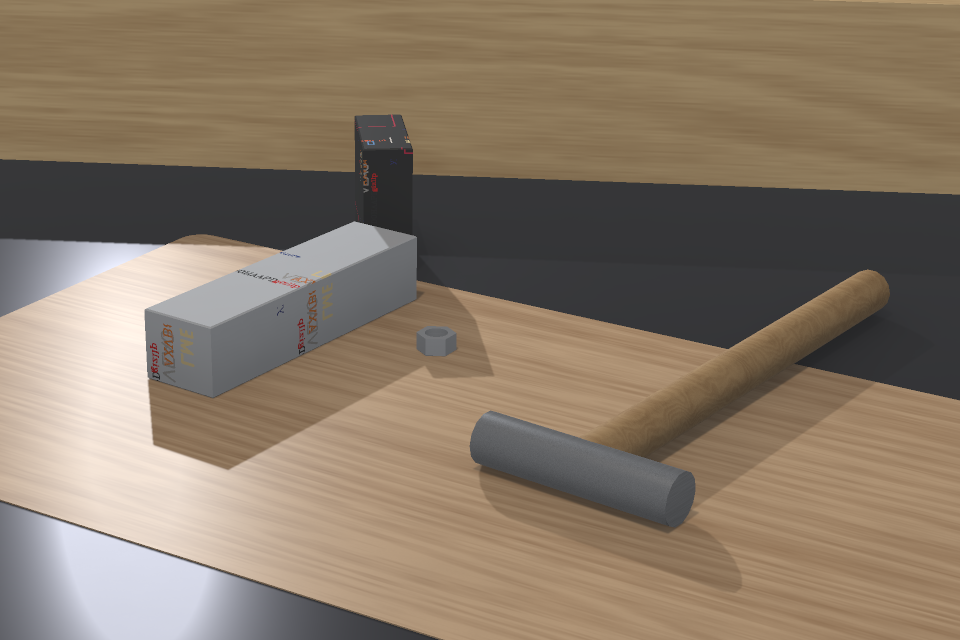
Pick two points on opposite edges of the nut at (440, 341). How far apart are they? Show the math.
True span ≈ 2.1 cm
Edges: (416, 341), (455, 341)
Apparent span = 455 - 416 = 39 px
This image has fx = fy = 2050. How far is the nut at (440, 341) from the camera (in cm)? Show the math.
Depth = focal length * true span / apparent span = 2050 * 2.1 / 39 = 110.4 cm
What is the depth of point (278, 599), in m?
0.870
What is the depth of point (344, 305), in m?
1.146
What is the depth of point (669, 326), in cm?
117.4
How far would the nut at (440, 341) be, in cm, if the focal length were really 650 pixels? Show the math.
Depth = focal length * true span / apparent span = 650 * 2.1 / 39 = 35.0 cm
